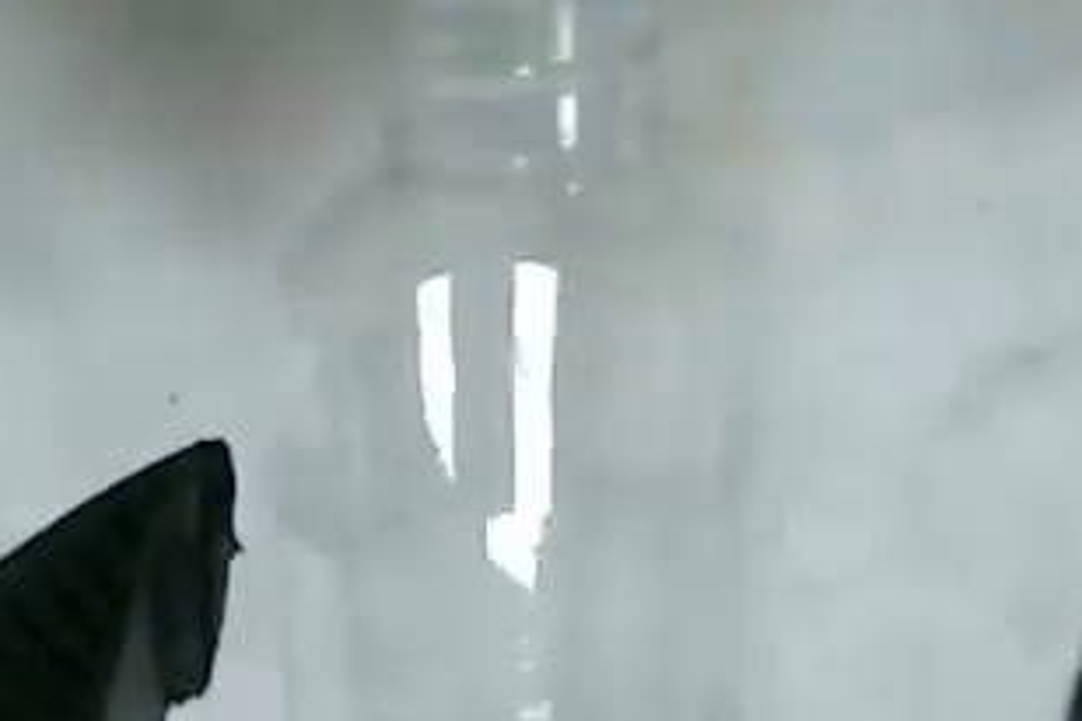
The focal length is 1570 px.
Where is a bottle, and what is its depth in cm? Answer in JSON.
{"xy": [516, 635], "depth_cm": 16.6}
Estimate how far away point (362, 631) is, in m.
0.169
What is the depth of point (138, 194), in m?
0.150
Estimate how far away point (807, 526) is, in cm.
15.9
